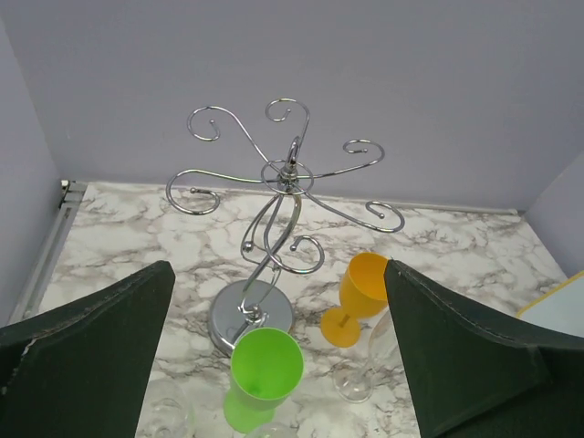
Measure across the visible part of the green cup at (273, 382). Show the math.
True size ~ 7.8 cm
Endpoints: (231, 376), (296, 386)
Size in the image = sqrt((296 - 231)**2 + (386 - 376)**2) = 66 px
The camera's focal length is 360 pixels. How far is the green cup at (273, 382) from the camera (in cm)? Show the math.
Depth = focal length * true size / size in the image = 360 * 7.8 / 66 = 42.5 cm
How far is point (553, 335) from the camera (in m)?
0.073
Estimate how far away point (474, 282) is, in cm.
78.4
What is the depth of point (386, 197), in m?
0.909
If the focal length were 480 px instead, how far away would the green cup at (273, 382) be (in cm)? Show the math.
Depth = focal length * true size / size in the image = 480 * 7.8 / 66 = 56.7 cm
